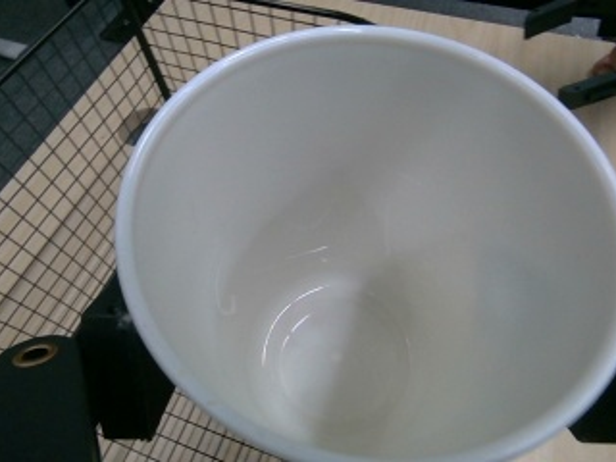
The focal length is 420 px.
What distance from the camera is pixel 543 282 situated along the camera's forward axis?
68 millimetres

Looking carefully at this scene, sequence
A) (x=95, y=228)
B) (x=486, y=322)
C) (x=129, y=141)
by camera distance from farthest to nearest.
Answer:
(x=129, y=141), (x=95, y=228), (x=486, y=322)

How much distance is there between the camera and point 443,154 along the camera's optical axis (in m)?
0.079

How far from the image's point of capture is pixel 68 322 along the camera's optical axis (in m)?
0.306

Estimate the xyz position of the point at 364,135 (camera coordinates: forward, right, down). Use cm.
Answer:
(8.3, 1.1, -1.9)

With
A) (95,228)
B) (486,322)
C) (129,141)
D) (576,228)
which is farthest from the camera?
(129,141)

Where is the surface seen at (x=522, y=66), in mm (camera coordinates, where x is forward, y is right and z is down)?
(417, 216, -165)

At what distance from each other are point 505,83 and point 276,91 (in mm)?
36

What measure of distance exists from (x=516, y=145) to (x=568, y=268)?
0.067 feet

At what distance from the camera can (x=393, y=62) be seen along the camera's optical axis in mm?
68

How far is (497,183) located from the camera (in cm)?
7.3

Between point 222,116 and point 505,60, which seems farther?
point 505,60

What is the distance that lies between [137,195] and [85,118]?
0.418 metres

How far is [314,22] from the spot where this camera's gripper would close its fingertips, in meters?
0.429

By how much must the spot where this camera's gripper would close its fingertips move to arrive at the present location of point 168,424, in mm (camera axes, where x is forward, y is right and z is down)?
(155, -100, 117)

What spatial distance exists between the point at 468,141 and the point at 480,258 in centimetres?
2.5

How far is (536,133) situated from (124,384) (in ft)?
0.251

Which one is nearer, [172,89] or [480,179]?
[480,179]

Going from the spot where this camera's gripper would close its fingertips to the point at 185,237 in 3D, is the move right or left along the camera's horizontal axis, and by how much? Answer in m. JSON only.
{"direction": "left", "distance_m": 0.030}

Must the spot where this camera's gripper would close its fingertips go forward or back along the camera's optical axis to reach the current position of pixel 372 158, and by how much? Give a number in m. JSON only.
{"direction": "back", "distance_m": 0.026}

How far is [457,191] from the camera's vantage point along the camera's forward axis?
0.082m

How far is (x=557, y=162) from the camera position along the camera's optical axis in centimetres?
6.1

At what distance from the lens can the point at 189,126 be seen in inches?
2.50

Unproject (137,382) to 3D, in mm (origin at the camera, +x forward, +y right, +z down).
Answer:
(69, -28, 25)

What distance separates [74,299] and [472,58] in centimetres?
33.0

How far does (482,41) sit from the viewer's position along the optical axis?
0.438m
